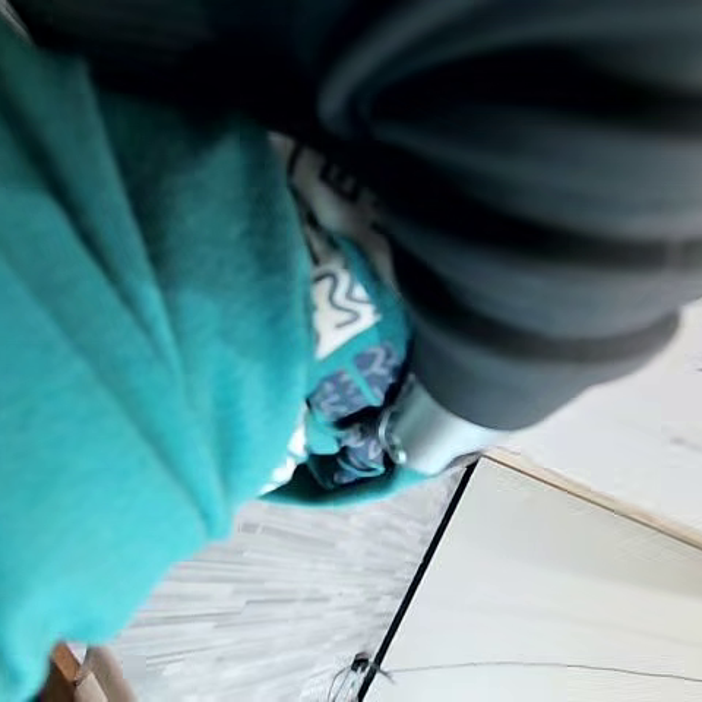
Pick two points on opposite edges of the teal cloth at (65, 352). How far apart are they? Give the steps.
Physical size ≈ 9.9 cm
Endpoints: (65, 57), (65, 638)
Size in the image = 638 - 57 = 581 px
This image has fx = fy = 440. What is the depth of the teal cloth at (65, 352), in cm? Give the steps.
Distance = focal length * physical size / size in the image = 440 * 9.9 / 581 = 7.5 cm
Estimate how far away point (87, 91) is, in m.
0.066
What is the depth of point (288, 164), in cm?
8.5
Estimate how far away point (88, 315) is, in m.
0.070
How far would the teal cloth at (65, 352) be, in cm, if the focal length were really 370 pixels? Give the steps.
Distance = focal length * physical size / size in the image = 370 * 9.9 / 581 = 6.3 cm
